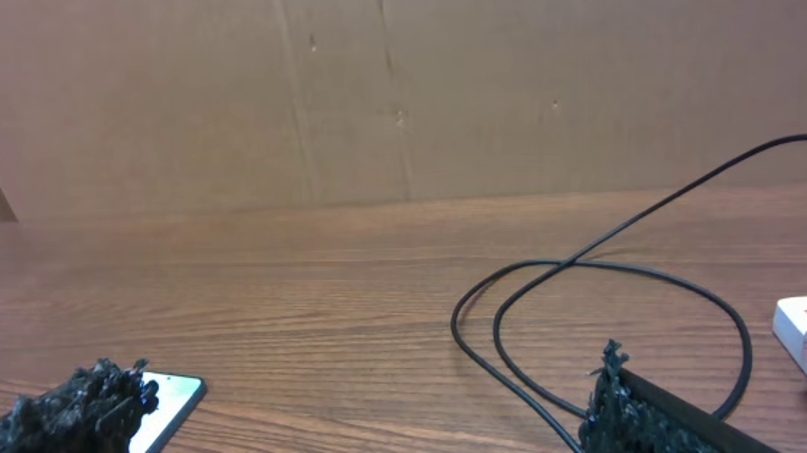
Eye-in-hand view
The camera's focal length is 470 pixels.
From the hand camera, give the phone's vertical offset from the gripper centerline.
Target offset 0.212 m down.
